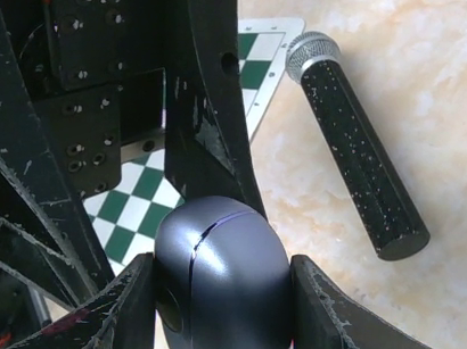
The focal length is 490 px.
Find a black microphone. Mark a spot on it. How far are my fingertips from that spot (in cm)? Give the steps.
Where the fingertips would meet: pixel (228, 266), depth: about 14.9 cm
Black microphone: pixel (393, 224), depth: about 34.3 cm
Ahead = object depth - fingertip depth = 34.3 - 14.9 = 19.4 cm
Right of the fingertips: about 10.9 cm
Down from the fingertips: about -0.3 cm
Straight-line distance = sqrt(ahead^2 + right^2 + down^2) = sqrt(19.4^2 + 10.9^2 + (-0.3)^2) = 22.3 cm
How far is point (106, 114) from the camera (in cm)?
18.1
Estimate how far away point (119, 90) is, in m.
0.18
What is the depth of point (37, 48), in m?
0.15
